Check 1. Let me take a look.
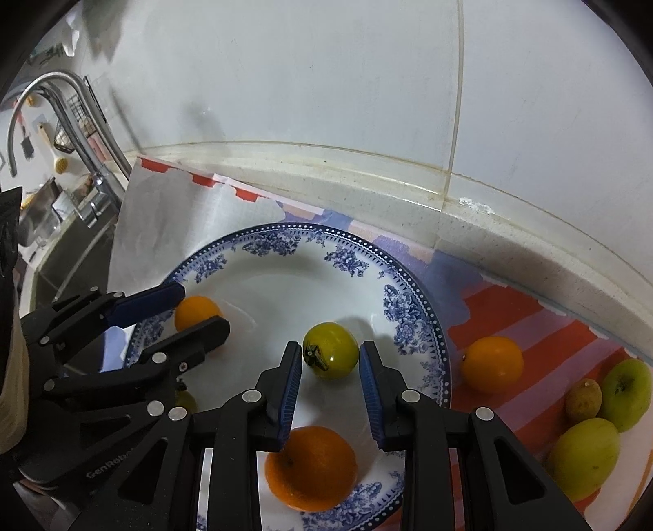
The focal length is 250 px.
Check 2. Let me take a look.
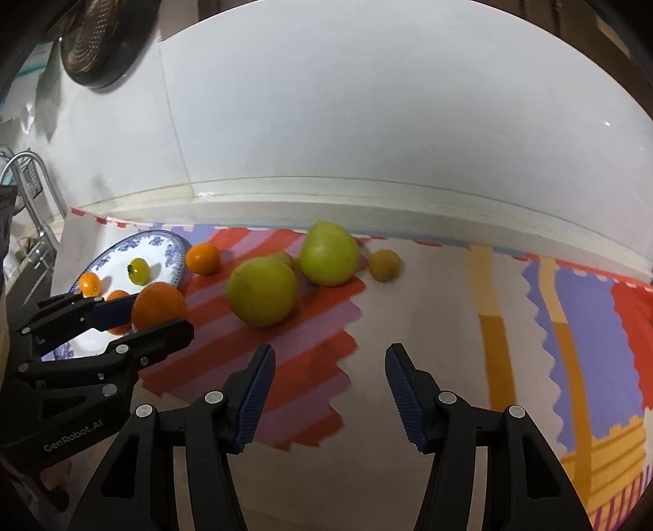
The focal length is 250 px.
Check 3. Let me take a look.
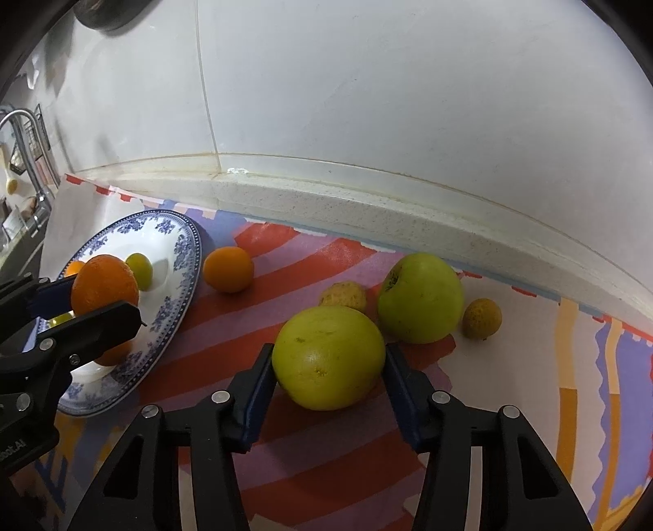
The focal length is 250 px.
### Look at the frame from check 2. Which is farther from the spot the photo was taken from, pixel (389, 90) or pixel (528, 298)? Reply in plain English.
Ranking pixel (389, 90) and pixel (528, 298) by depth, the farther comes out as pixel (528, 298).

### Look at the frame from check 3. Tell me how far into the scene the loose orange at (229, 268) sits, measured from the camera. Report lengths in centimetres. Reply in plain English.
Seen from the camera, the loose orange at (229, 268) lies at a depth of 15.1 centimetres.

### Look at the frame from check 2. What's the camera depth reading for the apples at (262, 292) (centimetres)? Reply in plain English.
The camera is separated from the apples at (262, 292) by 15.7 centimetres.

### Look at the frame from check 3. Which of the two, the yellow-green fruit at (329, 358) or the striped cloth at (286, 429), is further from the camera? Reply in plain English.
When the yellow-green fruit at (329, 358) and the striped cloth at (286, 429) are compared by camera distance, the farther is the striped cloth.

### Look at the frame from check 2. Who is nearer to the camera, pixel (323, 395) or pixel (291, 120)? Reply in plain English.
Pixel (323, 395) and pixel (291, 120) differ in depth, and the closer of them is pixel (323, 395).

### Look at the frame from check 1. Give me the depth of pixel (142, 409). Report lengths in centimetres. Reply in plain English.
The photo places pixel (142, 409) at a depth of 6.1 centimetres.

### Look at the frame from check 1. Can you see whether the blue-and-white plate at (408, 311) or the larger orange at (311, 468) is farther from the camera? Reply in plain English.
Of the blue-and-white plate at (408, 311) and the larger orange at (311, 468), the camera is farther from the blue-and-white plate.

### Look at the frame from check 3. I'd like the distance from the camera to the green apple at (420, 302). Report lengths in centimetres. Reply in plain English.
The green apple at (420, 302) appears at a camera distance of 11.6 centimetres.

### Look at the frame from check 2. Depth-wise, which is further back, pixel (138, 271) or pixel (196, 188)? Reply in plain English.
Between pixel (138, 271) and pixel (196, 188), the greater distance from the camera belongs to pixel (196, 188).

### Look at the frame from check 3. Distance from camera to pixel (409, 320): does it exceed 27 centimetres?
no

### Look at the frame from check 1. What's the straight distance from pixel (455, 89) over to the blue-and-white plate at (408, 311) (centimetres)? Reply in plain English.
A straight line from pixel (455, 89) to the blue-and-white plate at (408, 311) would be 12.2 centimetres long.

